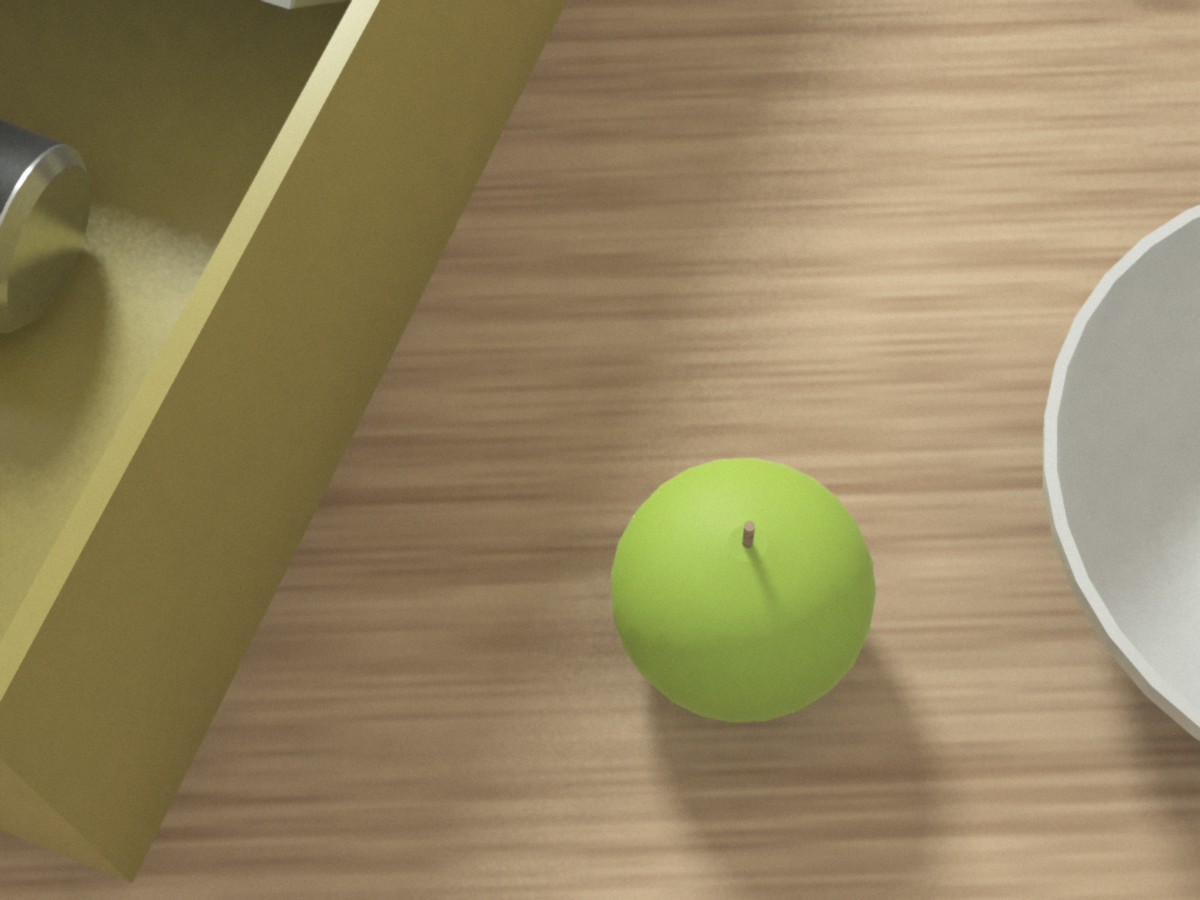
### Distance of pixel 147,311 from the lens?
Approx. 54.4 centimetres.

### Is it the case that pixel 76,373 is closer to the camera than pixel 635,630?
No.

### how far away is pixel 136,279 from the camera in this shot
Approx. 54.8 centimetres.

### Give the depth of pixel 205,779 relative to the camera.
Approx. 49.0 centimetres.

### Tell me how far into the scene pixel 759,349 sits, measured from the camera.
Approx. 53.8 centimetres.

### Estimate the distance between the camera and pixel 229,598.
Approx. 47.8 centimetres.

